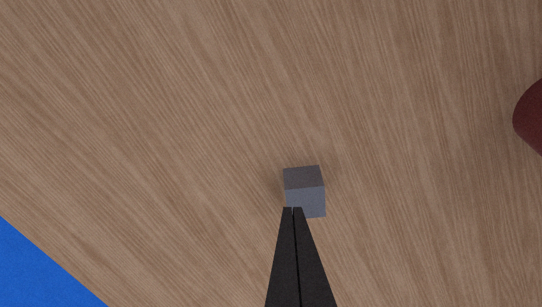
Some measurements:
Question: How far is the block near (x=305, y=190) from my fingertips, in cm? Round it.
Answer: That's about 9 cm.

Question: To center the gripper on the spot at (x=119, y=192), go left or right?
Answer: The answer is left.

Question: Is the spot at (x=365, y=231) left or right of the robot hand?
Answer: Going by the photo, right.

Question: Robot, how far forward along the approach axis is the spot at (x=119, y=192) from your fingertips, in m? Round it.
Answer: 0.11 m.

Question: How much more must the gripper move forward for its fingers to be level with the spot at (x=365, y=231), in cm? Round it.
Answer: About 11 cm.

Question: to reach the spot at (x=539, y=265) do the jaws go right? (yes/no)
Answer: yes

